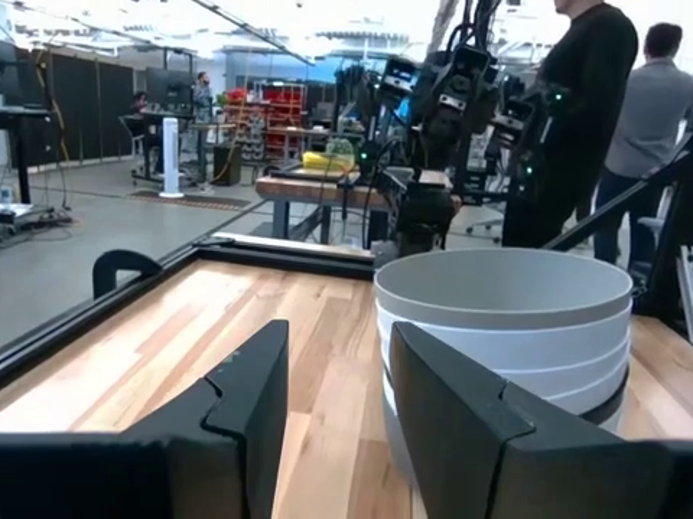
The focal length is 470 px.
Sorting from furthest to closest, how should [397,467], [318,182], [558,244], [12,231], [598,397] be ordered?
[12,231] > [318,182] > [558,244] > [397,467] > [598,397]

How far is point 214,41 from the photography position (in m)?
4.935

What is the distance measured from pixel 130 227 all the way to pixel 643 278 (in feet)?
13.227

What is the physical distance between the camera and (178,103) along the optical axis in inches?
192.31

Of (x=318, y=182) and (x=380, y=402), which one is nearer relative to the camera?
(x=380, y=402)

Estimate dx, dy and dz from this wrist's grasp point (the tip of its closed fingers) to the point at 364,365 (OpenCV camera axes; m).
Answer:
(0.018, 0.093, 0.392)

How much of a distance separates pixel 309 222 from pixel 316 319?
1.835 metres

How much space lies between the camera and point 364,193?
1.715m

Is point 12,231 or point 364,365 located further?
point 12,231

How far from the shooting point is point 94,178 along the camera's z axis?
527.8 cm

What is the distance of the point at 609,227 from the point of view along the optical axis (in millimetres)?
705

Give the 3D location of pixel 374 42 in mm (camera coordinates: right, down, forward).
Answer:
(284, -2256, 4896)

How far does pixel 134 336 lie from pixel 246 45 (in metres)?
5.115

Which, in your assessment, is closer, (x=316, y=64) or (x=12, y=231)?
(x=12, y=231)

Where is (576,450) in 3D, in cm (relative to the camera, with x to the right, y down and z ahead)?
(2.3, 1.9, 4.9)

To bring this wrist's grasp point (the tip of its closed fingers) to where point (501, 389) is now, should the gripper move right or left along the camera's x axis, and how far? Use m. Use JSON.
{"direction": "right", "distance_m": 0.023}

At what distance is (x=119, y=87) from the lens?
4951mm

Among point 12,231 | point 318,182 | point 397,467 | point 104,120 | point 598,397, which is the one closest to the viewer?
point 598,397

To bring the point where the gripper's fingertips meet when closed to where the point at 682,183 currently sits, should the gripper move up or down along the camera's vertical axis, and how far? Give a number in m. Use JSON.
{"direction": "up", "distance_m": 0.124}

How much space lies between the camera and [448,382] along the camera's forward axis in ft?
0.252

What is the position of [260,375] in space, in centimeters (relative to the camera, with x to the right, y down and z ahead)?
(-1.4, 1.9, 7.5)

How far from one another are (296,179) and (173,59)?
3948mm

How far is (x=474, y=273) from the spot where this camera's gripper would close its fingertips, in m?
0.294

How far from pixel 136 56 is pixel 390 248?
524.5cm

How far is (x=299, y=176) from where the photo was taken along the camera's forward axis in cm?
192.3

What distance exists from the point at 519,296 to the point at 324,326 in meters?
0.269

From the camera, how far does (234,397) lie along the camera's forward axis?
2.65 inches
